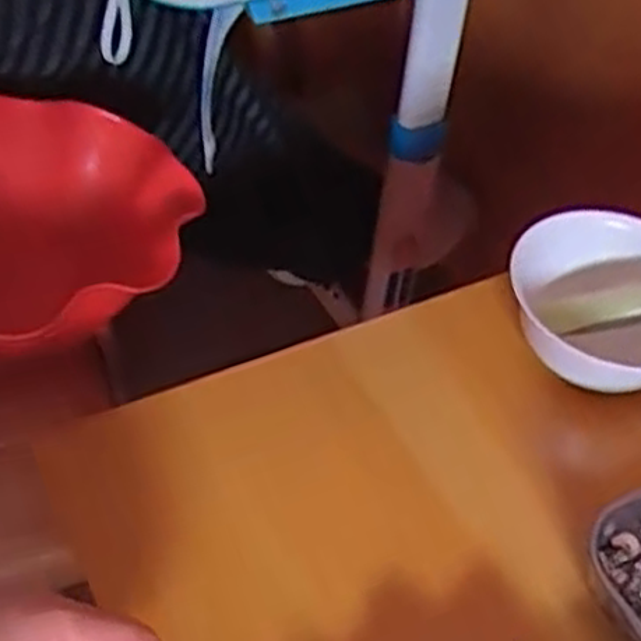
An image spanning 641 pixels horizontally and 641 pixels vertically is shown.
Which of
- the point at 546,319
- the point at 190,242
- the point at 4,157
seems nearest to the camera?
the point at 546,319

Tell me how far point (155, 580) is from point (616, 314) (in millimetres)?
283

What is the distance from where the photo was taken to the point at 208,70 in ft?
2.48

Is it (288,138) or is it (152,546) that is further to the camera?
(288,138)

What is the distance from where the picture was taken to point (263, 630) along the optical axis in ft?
1.60

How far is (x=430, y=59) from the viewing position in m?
0.78

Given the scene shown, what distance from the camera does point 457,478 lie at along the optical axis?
0.49m

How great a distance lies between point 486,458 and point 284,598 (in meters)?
0.13

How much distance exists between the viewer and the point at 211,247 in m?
0.84

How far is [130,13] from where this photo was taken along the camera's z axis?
696 mm

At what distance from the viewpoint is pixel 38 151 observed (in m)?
0.64

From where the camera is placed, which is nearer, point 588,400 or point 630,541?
point 630,541

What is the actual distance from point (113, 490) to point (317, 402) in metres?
0.11

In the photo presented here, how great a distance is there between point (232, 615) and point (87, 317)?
0.18m

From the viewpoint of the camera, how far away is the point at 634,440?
0.51 meters

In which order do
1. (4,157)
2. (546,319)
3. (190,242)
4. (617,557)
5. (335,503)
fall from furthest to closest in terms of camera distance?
(190,242), (4,157), (546,319), (335,503), (617,557)

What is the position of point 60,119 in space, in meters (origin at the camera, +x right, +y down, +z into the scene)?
(-0.165, -0.127, 0.638)

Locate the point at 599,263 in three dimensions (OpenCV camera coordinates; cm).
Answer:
(15.6, -3.2, 53.5)

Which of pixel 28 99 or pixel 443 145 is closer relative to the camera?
pixel 28 99

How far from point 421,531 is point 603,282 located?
17.3cm

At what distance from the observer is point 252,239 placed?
86.1cm

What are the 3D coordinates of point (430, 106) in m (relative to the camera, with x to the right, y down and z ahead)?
(0.094, -0.178, 0.828)

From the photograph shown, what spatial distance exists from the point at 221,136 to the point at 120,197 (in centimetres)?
19.7
